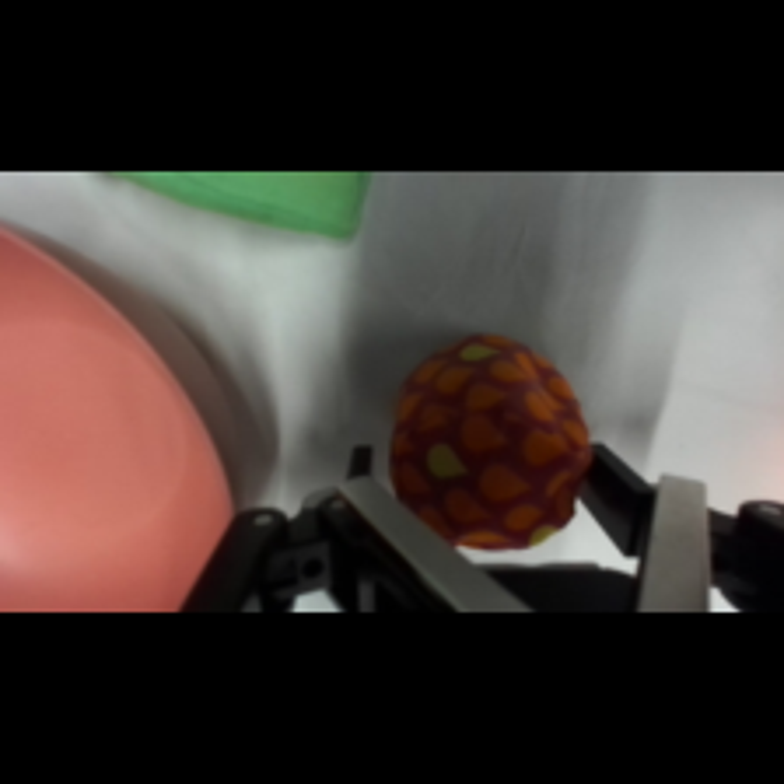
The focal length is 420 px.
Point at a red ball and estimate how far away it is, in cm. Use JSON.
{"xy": [491, 439], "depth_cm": 12.1}
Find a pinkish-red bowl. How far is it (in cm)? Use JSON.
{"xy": [96, 456], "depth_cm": 17.2}
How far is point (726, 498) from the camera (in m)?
0.18
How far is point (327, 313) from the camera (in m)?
0.16
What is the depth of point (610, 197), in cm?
14.8
